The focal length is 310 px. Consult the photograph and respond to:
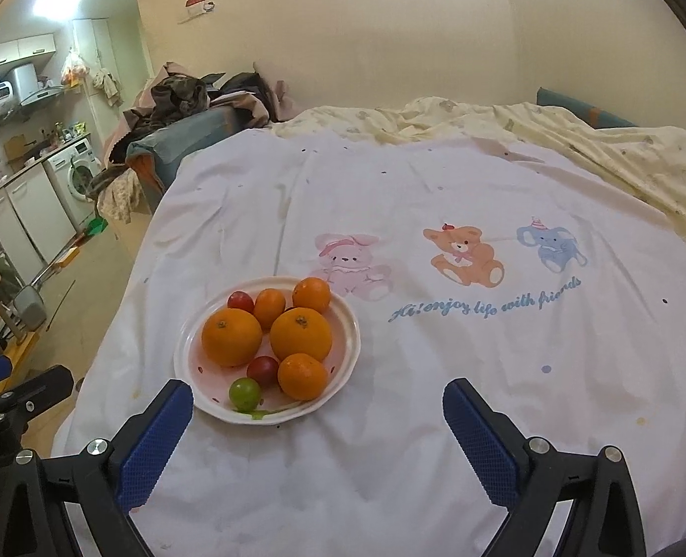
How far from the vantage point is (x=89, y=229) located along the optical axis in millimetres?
1920

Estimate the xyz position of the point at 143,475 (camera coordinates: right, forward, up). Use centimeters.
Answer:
(-5.7, 6.1, -5.7)

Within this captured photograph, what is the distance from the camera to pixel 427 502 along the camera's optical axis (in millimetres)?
176

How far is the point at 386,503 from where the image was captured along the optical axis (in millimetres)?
183

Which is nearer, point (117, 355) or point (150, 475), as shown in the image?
point (150, 475)

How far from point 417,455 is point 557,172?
0.743 m

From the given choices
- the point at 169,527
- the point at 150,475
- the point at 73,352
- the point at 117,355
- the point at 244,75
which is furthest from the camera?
the point at 244,75

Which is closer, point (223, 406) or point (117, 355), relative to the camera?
point (223, 406)

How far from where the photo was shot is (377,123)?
94.0 cm

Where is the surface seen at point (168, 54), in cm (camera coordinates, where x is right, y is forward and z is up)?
(-95.1, 118.2, 131.1)

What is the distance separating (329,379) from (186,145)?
59.6 cm

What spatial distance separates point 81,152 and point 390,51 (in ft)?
8.641

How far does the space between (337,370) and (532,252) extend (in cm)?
33.0

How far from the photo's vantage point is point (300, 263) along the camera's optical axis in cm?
42.3

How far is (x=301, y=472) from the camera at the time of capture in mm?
213

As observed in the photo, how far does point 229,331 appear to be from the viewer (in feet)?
0.916

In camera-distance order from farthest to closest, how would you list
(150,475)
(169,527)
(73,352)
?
(73,352) > (169,527) > (150,475)

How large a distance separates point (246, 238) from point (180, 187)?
0.199 meters

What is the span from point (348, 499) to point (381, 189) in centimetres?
51.1

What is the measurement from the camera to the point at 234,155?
0.658 meters

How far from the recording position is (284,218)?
50.5 cm

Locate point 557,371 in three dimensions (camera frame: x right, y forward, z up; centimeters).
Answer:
(22.2, 24.7, -9.0)

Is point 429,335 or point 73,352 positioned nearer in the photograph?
point 429,335
